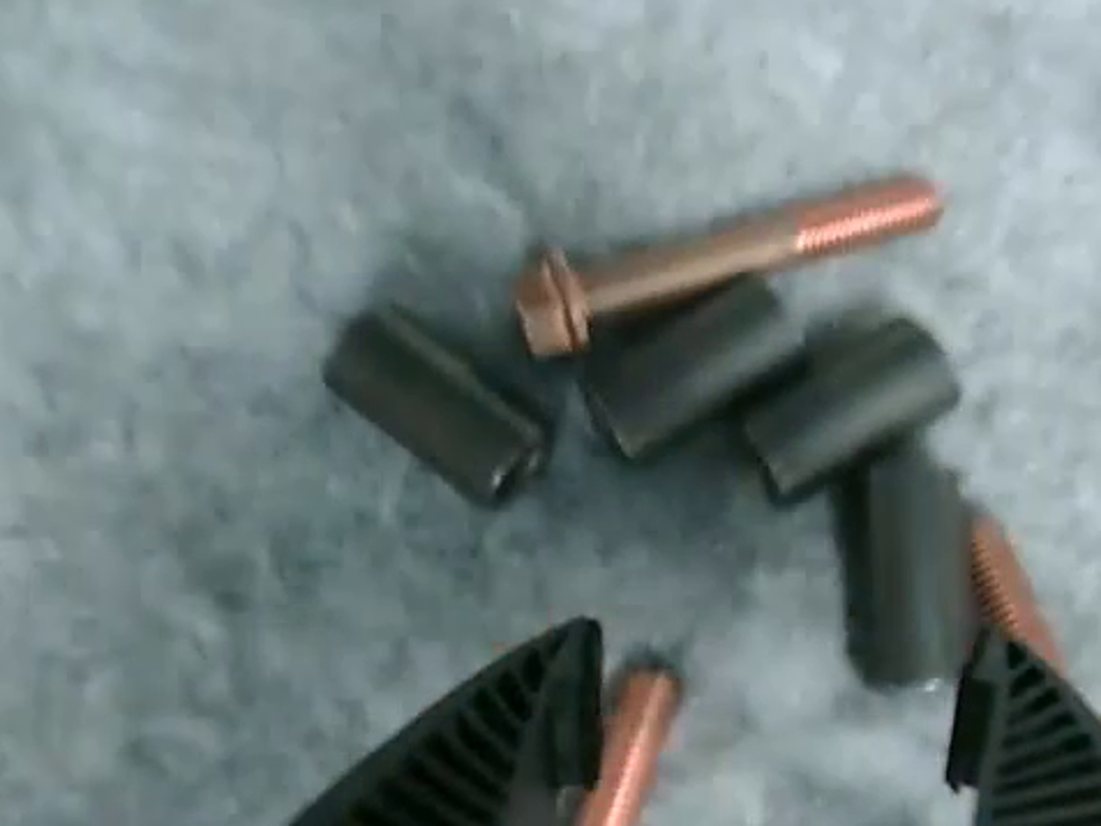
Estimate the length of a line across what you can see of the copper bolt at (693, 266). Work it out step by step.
Physical size ≈ 7.3 cm
Endpoints: (517, 311), (941, 205)
Size in pixels = √((941 - 517)² + (311 - 205)²) = 437 px
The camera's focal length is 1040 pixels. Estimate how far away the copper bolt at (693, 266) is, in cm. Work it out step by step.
Depth = focal length · physical size / size in pixels = 1040 · 7.3 / 437 = 17.4 cm
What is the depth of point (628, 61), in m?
0.183
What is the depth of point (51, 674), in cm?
15.9
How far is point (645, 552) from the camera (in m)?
0.167
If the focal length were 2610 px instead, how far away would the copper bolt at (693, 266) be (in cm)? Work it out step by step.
Depth = focal length · physical size / size in pixels = 2610 · 7.3 / 437 = 43.6 cm
